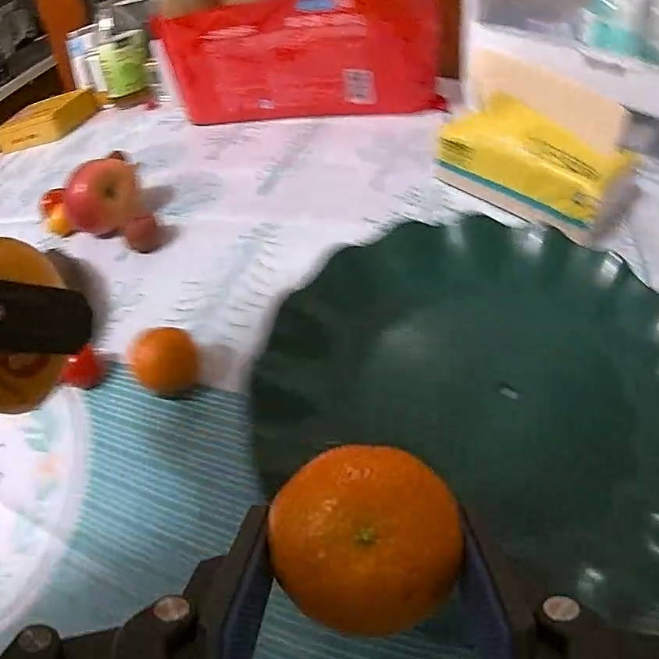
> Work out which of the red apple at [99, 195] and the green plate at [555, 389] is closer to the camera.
I'd say the green plate.
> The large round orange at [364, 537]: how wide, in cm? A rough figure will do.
roughly 4 cm
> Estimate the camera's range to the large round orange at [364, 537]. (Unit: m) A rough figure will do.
0.09 m or so.
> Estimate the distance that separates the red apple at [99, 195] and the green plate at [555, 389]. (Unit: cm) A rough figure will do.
About 36 cm apart.
